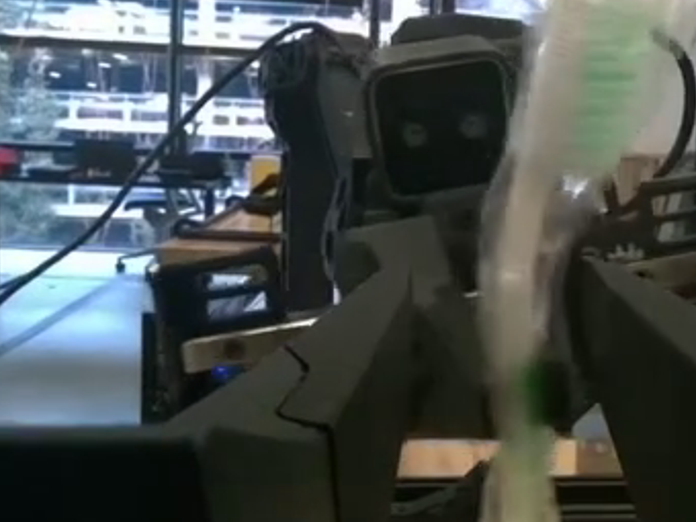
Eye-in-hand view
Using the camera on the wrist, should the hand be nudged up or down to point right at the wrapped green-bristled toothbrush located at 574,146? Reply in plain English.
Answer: In this camera frame, the fingers aim at the wrapped green-bristled toothbrush located at 574,146 once they move up.
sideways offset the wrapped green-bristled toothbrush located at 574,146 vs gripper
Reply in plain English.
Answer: Laterally, the wrapped green-bristled toothbrush located at 574,146 lies away from the gripper tips by 0.9 cm right.
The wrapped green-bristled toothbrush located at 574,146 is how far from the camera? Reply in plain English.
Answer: The z-distance from the camera to the wrapped green-bristled toothbrush located at 574,146 is 9.9 cm.
